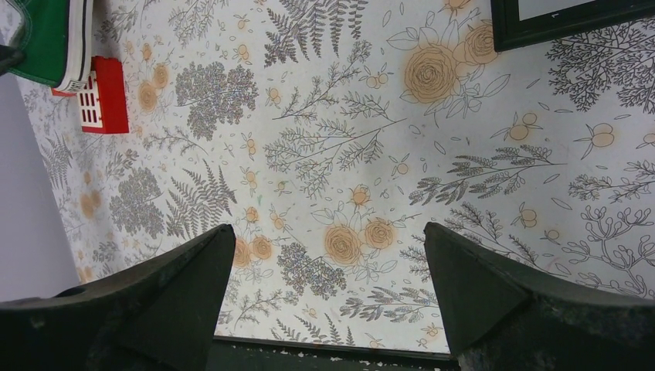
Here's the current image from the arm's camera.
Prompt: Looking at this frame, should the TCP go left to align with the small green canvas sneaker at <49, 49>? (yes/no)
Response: yes

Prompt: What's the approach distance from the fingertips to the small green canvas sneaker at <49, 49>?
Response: 29.4 centimetres

